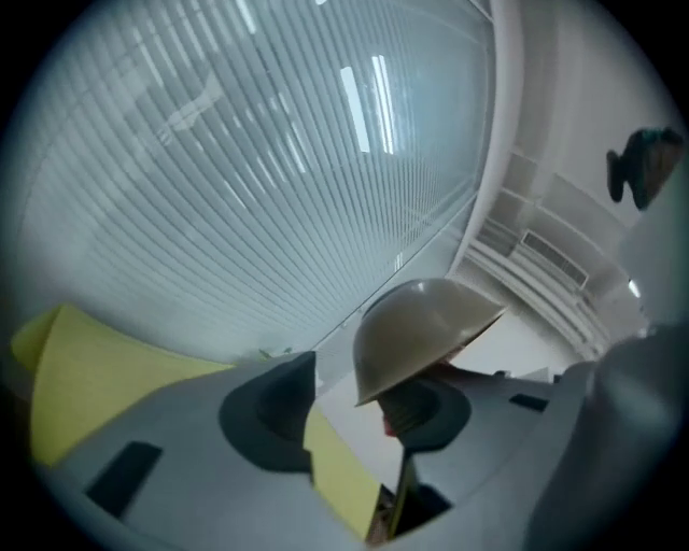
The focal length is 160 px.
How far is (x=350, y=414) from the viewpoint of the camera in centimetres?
120.1

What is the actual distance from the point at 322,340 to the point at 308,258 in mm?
425

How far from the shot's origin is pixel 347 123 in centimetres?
24.1

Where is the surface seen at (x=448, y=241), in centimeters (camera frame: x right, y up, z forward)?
(70.5, 22.4, 99.3)

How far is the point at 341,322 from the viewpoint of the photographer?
681 mm

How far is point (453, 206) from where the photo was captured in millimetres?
750

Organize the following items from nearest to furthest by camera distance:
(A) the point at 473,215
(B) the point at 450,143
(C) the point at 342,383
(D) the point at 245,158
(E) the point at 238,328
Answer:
1. (D) the point at 245,158
2. (E) the point at 238,328
3. (B) the point at 450,143
4. (A) the point at 473,215
5. (C) the point at 342,383

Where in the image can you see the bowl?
(420, 334)

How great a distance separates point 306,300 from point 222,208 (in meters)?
0.33

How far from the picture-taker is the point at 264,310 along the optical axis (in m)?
0.39

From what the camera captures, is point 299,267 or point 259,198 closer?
point 259,198

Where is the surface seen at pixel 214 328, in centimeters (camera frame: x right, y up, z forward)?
(-31.7, -13.3, 32.1)

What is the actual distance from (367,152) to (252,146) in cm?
23.5

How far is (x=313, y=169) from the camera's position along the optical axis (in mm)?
270

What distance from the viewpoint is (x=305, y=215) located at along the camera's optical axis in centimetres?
32.0

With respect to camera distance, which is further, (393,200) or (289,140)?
(393,200)

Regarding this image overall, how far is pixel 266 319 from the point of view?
41.3cm

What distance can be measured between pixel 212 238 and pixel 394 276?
69.2cm
